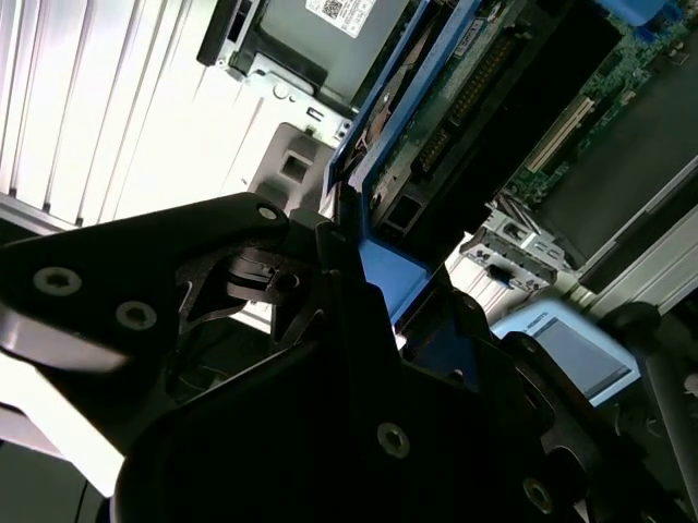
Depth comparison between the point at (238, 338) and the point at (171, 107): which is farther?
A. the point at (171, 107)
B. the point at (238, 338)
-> B. the point at (238, 338)
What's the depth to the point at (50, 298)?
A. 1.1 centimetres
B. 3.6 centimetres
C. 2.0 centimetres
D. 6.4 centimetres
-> D. 6.4 centimetres
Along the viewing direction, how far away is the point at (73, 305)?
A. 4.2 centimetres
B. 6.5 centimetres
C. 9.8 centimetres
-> B. 6.5 centimetres
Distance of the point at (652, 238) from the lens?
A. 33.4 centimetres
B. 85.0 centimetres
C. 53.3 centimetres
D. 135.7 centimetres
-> A. 33.4 centimetres
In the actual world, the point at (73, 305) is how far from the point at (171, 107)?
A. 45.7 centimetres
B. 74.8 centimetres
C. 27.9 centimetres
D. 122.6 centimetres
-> A. 45.7 centimetres
